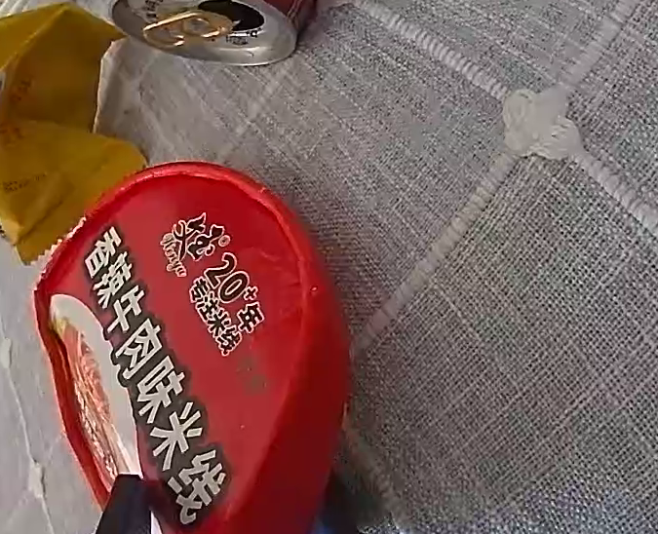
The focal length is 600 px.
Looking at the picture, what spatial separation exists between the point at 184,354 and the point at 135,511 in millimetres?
35

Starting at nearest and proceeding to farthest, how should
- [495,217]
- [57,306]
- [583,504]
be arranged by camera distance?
[583,504] → [495,217] → [57,306]

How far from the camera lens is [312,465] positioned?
10.3 centimetres

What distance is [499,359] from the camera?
10.0 centimetres

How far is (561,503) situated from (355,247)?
6.6 cm

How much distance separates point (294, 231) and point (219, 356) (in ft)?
0.10

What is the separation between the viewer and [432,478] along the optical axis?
0.10 m

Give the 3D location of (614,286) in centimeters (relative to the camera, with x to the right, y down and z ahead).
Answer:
(4.6, 0.2, 8.9)

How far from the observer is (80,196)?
0.19 meters

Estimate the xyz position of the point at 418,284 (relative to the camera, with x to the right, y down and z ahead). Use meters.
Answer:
(0.017, 0.003, 0.114)

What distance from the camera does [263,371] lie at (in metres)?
0.11

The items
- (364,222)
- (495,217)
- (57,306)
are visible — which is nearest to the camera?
(495,217)

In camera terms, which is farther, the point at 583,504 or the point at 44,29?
the point at 44,29

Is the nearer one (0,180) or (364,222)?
(364,222)

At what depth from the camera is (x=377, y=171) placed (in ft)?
0.41

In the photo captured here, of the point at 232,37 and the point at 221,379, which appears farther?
the point at 232,37

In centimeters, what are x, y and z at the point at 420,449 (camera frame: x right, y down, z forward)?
(1.8, 3.3, 10.6)

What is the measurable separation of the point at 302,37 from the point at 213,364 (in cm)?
8.7

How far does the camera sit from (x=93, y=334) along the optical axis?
0.14 meters

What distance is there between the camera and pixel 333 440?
0.10m

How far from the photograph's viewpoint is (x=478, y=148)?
4.35 inches

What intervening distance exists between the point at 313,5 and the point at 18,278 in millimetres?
197

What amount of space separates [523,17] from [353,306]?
69 mm
